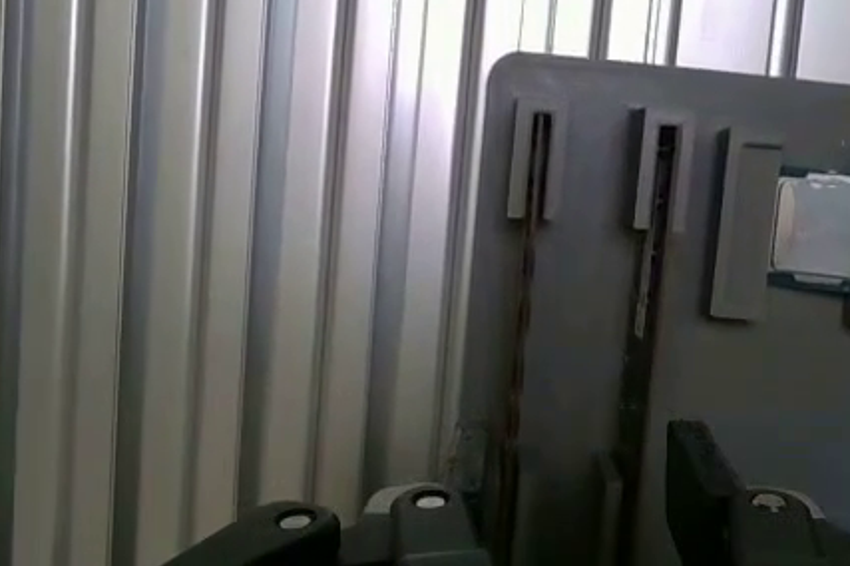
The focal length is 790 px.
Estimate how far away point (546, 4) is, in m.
0.246
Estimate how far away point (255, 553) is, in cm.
9.5
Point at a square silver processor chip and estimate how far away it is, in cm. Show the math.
Pixel: (831, 218)
Endpoints: (825, 283), (834, 174)
Apparent size = √((834 − 825)² + (283 − 174)²) = 109 px
Physical size ≈ 3.4 cm
Depth = focal length × physical size ÷ apparent size = 790 × 3.4 ÷ 109 = 24.6 cm
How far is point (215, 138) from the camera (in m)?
0.247
